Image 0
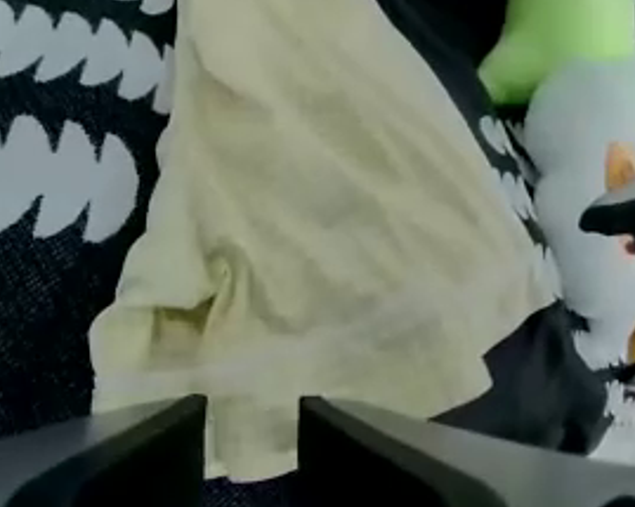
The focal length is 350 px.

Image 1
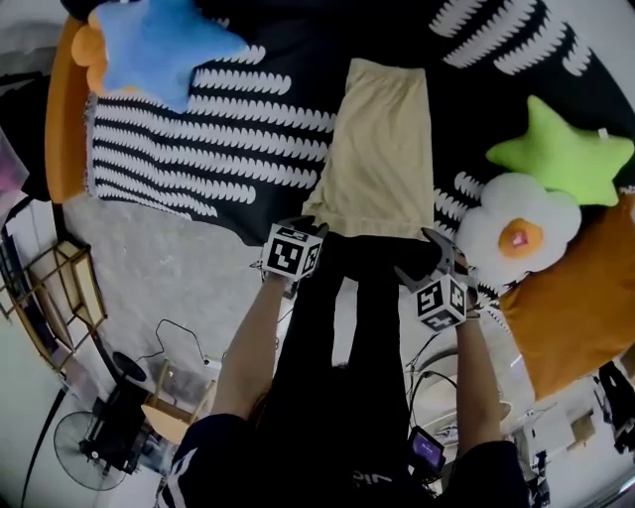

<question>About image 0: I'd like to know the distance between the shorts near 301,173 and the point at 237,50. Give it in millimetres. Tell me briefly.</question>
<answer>Estimated: 72mm.</answer>
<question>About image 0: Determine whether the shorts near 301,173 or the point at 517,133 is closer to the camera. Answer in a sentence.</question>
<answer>I'd say the shorts near 301,173.</answer>
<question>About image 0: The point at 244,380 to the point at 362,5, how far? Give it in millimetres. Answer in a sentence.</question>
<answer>They're about 263mm apart.</answer>
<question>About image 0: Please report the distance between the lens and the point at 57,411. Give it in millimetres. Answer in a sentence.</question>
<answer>Its depth is about 85mm.</answer>
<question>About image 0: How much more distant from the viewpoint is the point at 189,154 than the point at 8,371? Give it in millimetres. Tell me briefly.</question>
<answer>50mm farther.</answer>
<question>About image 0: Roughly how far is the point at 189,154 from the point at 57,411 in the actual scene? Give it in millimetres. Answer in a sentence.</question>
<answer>The distance is about 101mm.</answer>
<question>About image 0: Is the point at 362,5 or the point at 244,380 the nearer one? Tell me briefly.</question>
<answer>Closer: the point at 244,380</answer>
